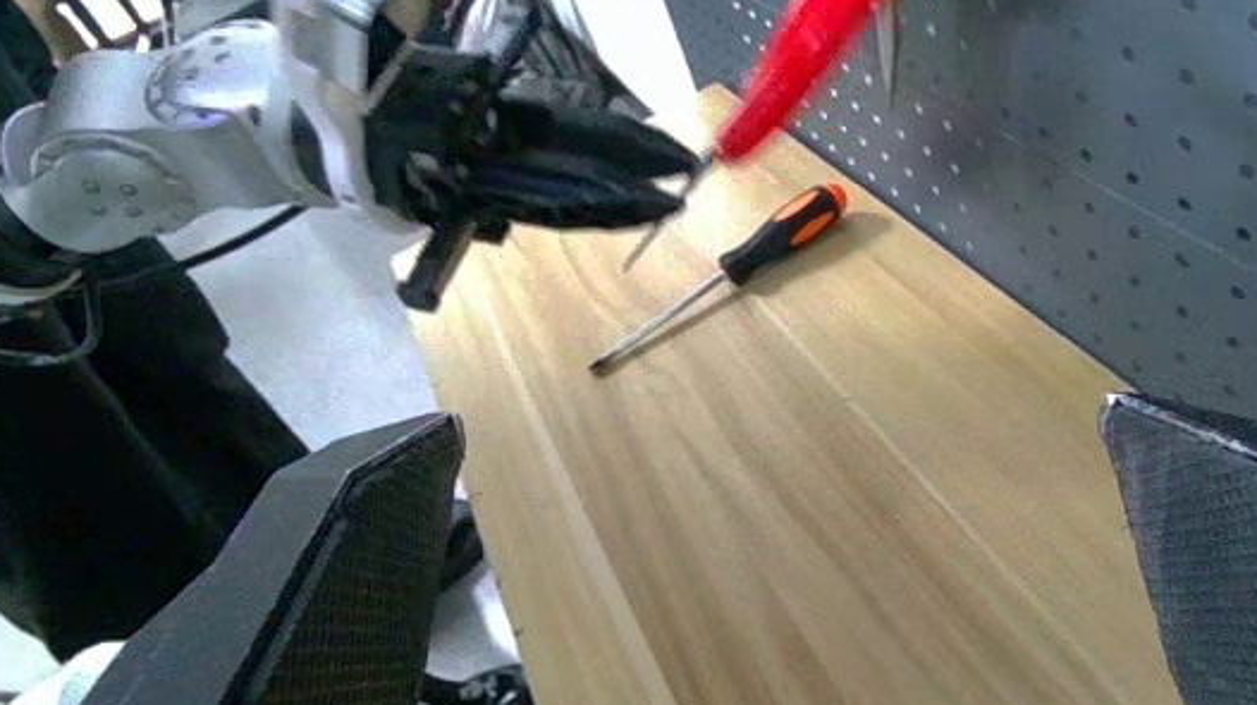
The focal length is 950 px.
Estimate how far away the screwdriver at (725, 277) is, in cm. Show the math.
Actual span ≈ 17.7 cm
Endpoints: (596, 374), (841, 191)
Apparent span = sqrt((841 - 596)^2 + (374 - 191)^2) = 306 px
Distance from the camera = focal length * actual span / apparent span = 950 * 17.7 / 306 = 55.0 cm
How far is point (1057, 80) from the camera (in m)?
0.370
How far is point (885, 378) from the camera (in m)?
0.459
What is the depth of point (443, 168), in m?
0.319
